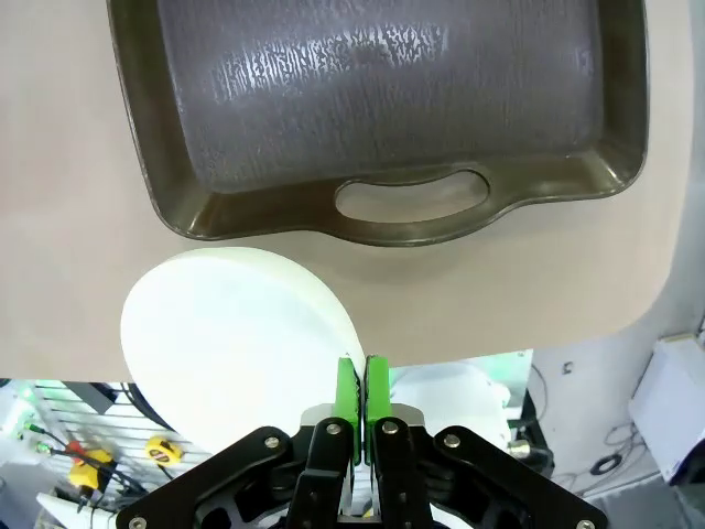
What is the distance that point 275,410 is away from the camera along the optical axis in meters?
0.175

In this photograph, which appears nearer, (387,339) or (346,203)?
(346,203)

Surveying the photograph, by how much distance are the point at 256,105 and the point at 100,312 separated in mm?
210

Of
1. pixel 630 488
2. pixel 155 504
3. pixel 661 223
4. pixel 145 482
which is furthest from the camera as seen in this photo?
pixel 630 488

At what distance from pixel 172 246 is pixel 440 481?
0.225 metres

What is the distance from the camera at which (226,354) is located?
16.3 cm

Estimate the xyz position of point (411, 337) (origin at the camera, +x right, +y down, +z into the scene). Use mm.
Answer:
(39, 46, 284)

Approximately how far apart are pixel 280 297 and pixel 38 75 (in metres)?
0.238

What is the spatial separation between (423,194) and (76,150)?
9.01 inches

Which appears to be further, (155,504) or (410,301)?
(410,301)

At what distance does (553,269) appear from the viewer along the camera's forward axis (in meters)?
0.256

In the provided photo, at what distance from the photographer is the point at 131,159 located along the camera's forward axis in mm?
217

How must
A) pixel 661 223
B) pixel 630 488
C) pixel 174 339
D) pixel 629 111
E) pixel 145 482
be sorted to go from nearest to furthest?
pixel 174 339 → pixel 629 111 → pixel 661 223 → pixel 145 482 → pixel 630 488

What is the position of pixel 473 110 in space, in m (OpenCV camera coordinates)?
(0.064, -0.090, 0.202)

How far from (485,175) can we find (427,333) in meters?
0.121

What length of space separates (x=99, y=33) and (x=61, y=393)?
2.055 feet

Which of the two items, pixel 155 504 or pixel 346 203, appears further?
pixel 346 203

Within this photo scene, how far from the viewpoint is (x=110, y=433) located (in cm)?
58.6

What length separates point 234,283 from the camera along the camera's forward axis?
0.477 ft

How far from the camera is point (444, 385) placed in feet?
1.523

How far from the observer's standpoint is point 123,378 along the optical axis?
0.314m

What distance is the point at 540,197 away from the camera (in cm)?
20.3

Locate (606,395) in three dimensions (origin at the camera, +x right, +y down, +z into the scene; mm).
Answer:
(1207, 591, 1618)
